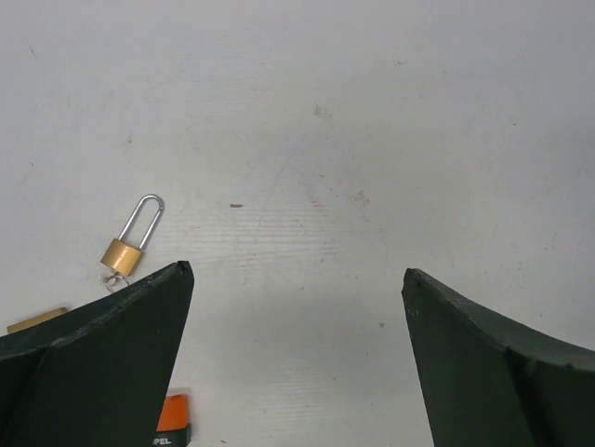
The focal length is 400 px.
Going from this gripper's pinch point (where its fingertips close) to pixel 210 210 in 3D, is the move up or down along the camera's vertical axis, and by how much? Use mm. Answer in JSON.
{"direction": "up", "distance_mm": 31}

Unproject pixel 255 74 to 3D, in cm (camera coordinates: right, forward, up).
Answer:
(-4.3, 41.9, 15.4)

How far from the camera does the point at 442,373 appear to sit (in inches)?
4.01

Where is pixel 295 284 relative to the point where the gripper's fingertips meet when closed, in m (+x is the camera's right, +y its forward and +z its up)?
(-0.001, 0.247, -0.041)

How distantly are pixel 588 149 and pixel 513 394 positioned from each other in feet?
1.53

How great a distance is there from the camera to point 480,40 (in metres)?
0.43

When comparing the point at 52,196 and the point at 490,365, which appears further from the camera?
the point at 52,196

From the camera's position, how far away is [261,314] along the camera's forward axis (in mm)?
392

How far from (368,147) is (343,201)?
0.06m

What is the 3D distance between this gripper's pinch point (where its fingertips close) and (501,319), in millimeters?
76

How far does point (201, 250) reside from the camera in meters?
0.40

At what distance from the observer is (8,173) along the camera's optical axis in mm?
399

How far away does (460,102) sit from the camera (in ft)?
1.39

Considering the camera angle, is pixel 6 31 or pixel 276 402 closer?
pixel 276 402

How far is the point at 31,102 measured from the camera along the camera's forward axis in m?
0.41

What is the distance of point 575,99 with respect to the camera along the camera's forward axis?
42.9cm

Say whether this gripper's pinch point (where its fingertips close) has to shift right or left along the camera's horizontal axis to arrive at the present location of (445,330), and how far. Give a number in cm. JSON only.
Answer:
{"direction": "right", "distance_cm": 3.8}

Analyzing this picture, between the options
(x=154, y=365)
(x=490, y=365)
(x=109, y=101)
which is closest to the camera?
(x=490, y=365)

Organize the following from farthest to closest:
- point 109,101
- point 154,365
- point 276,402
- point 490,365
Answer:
1. point 109,101
2. point 276,402
3. point 154,365
4. point 490,365

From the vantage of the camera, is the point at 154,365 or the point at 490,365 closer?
the point at 490,365

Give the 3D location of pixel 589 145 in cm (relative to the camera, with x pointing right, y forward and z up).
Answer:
(31.7, 42.3, 8.4)

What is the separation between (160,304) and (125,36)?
1.289 feet

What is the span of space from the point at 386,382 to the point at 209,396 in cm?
17.1

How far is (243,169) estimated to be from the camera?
407mm

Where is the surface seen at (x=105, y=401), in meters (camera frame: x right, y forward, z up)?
(-0.043, 0.090, -0.040)

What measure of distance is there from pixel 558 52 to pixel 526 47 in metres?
0.04

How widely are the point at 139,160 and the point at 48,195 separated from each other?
0.09m
